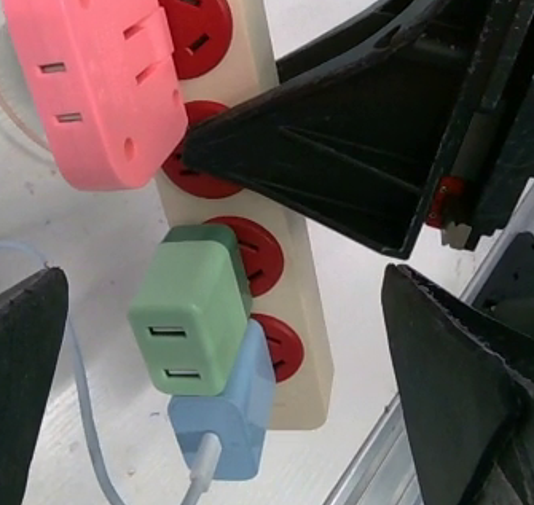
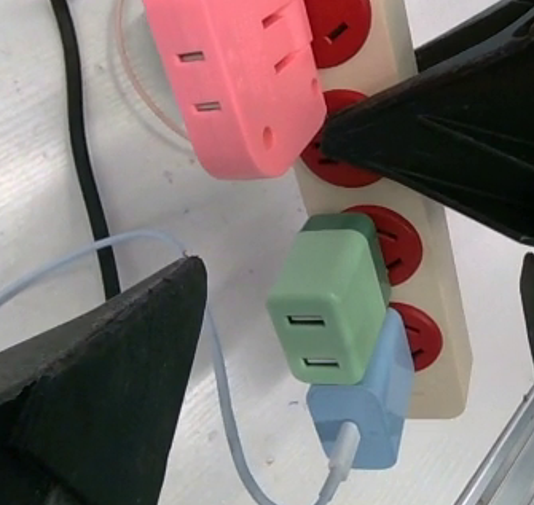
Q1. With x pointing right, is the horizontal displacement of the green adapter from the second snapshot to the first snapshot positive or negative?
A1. Negative.

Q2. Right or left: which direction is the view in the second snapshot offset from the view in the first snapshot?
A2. Left.

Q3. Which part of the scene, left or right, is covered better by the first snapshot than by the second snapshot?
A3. Right.

